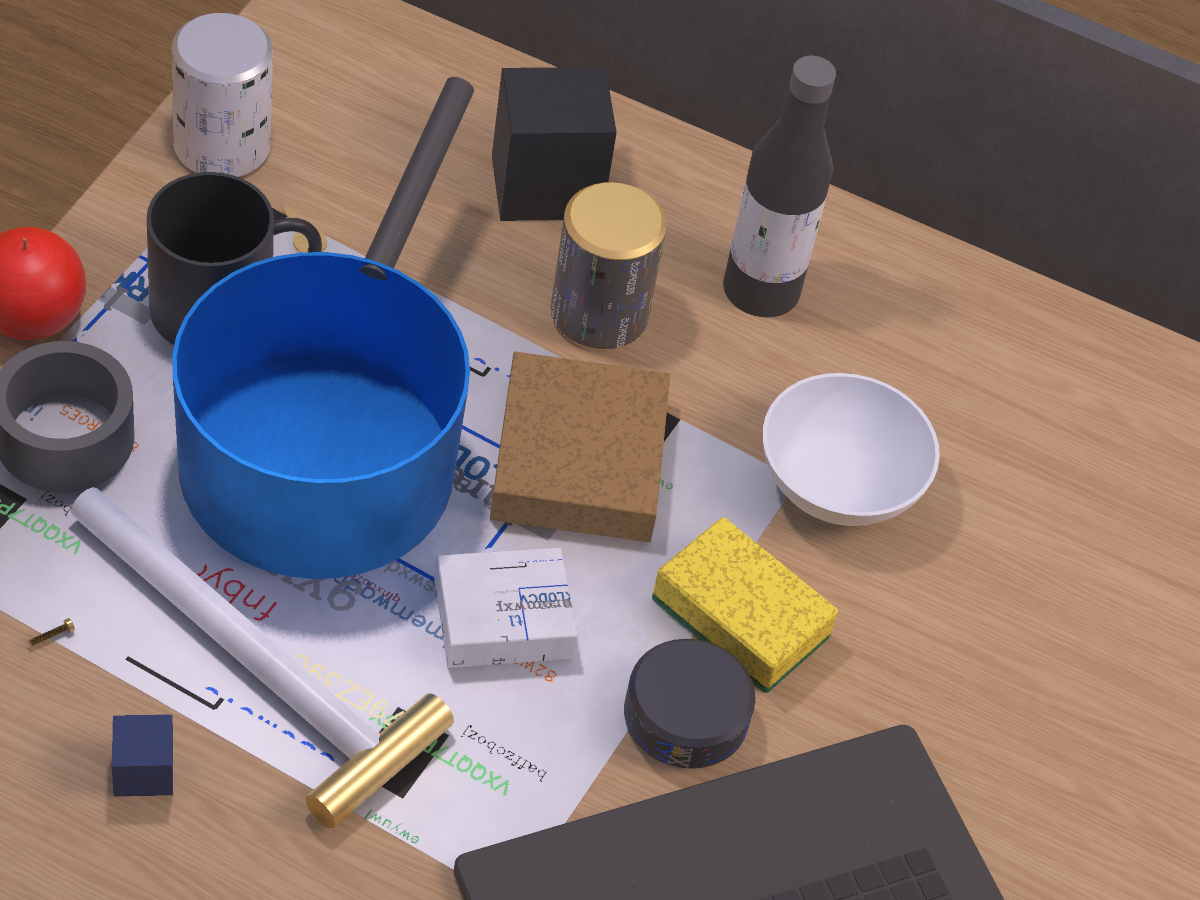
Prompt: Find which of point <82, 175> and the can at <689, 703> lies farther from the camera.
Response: Point <82, 175>

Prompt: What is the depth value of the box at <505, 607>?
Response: 1.83 m

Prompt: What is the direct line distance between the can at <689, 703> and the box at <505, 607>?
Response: 0.14 m

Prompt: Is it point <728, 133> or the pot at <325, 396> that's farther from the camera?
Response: Point <728, 133>

